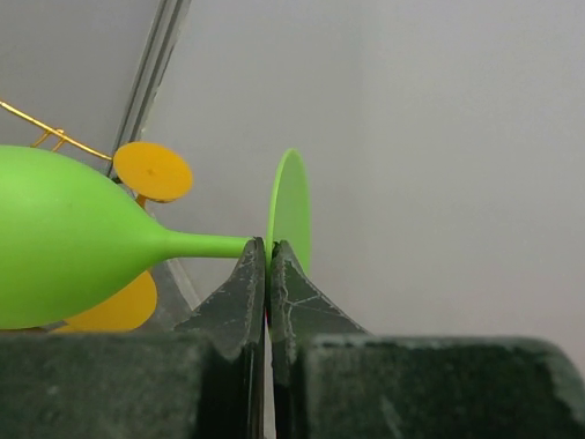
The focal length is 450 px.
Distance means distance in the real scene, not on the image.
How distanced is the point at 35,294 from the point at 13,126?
0.645m

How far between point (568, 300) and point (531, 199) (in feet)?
0.264

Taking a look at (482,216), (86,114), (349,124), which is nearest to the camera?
(482,216)

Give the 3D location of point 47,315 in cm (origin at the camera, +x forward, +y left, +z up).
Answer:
(17.1, 9.4, -3.7)

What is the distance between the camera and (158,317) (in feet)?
2.118

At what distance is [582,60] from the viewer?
0.327 meters

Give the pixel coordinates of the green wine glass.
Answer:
(9,239)

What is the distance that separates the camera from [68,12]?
0.610 metres

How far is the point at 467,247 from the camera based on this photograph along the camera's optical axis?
39.7 centimetres

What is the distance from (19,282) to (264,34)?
48.4 cm

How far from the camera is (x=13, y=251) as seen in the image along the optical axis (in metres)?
0.156

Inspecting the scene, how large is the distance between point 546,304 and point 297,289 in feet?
1.075

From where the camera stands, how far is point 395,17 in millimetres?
428

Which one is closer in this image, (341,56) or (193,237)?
(193,237)

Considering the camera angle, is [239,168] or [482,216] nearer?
[482,216]

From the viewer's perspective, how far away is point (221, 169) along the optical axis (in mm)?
637

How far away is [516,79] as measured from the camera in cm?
35.8

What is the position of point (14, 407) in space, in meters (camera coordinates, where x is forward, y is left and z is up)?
(0.031, 0.019, -0.013)
